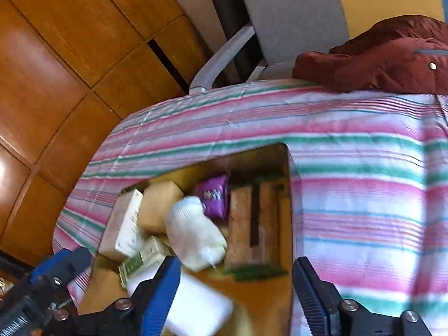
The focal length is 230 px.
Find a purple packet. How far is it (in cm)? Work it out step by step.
Position in the image: (214, 196)
Opposite edges: (197, 197), (228, 197)
Size in pixels = 228 - 197 = 31 px
Actual size ≈ 3.7 cm
Distance = focal length · actual size / size in pixels = 230 · 3.7 / 31 = 27.5 cm
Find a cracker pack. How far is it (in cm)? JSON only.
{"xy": [253, 225], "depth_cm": 21.9}
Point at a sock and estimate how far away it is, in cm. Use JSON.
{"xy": [192, 232], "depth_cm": 21.8}
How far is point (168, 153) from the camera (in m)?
0.414
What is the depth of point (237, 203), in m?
0.243
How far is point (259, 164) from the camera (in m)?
0.245
